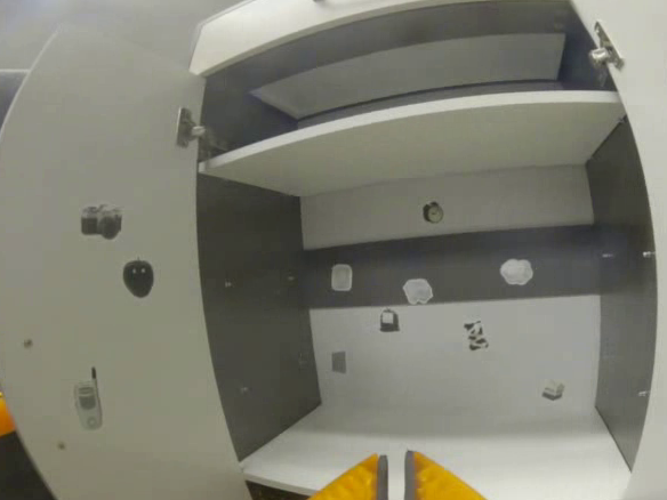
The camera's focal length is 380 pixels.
Of the surface at (569, 67) and the shoe cabinet at pixel (445, 364), the camera is farther from the shoe cabinet at pixel (445, 364).
The shoe cabinet at pixel (445, 364) and the surface at (569, 67) are 58 centimetres apart.
Looking through the camera, the surface at (387, 436) is about 48 centimetres away.
Between the surface at (580, 356) and the surface at (272, 90), the distance is 72 centimetres.
Between the surface at (230, 473) and the surface at (663, 288), the greater distance from the camera belongs to the surface at (230, 473).
Along the camera's viewing axis, the surface at (272, 90) is 57 centimetres out.
Along the camera's viewing axis, the surface at (580, 356) is 47 centimetres out.
